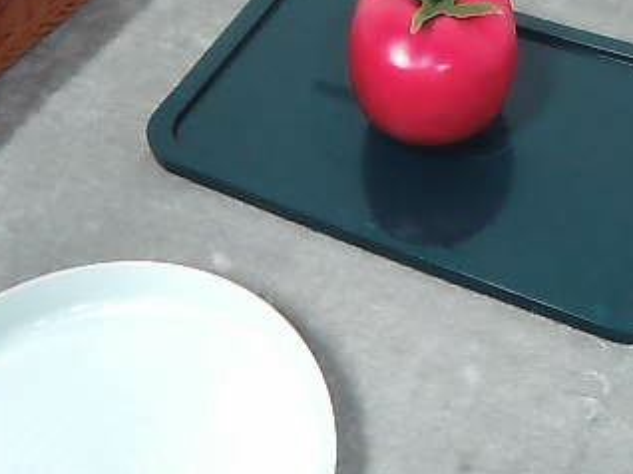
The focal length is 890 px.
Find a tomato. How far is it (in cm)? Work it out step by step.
Position in the image: (432, 56)
Endpoints: (349, 44), (516, 44)
Apparent size = 516 - 349 = 167 px
Actual size ≈ 7.3 cm
Depth = focal length * actual size / apparent size = 890 * 7.3 / 167 = 38.9 cm
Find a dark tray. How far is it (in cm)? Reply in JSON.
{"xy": [582, 212], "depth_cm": 40.3}
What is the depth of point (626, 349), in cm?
37.0
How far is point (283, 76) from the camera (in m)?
0.46
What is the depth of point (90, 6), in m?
0.50
